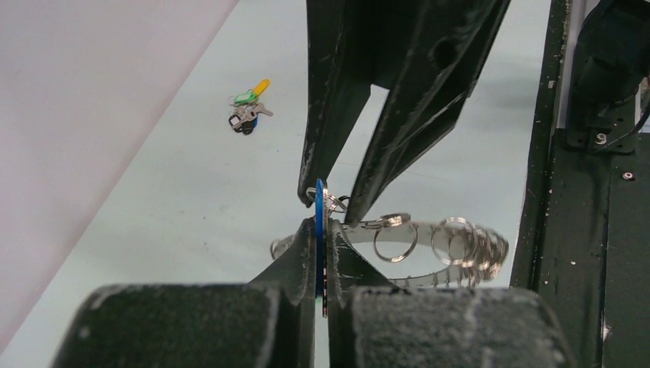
estimated depth of the spot at pixel column 408, row 69 (m)	0.118
proximity winner the spot at pixel column 531, row 271 vs the spot at pixel column 478, row 192	spot at pixel column 531, row 271
camera range to the spot at pixel column 565, row 165 (m)	0.419
the spot at pixel column 124, row 74 depth (from camera) (m)	0.639
